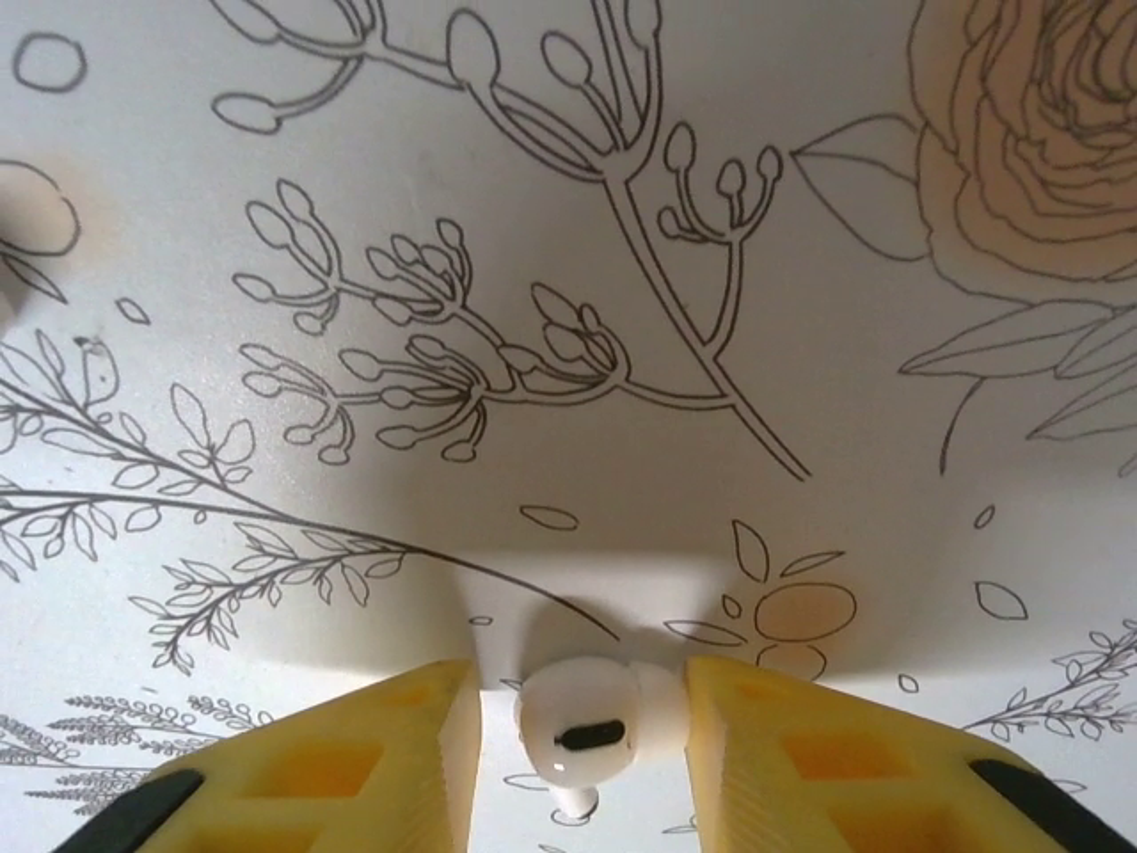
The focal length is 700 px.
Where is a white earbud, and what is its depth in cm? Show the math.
Position in the image: (594, 715)
Edge pixels: (534, 764), (666, 670)
Apparent size = √((666 − 534)² + (764 − 670)²) = 162 px
Physical size ≈ 2.1 cm
Depth = focal length × physical size ÷ apparent size = 700 × 2.1 ÷ 162 = 9.1 cm
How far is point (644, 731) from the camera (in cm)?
9.5
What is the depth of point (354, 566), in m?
0.09
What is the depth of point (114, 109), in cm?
5.8
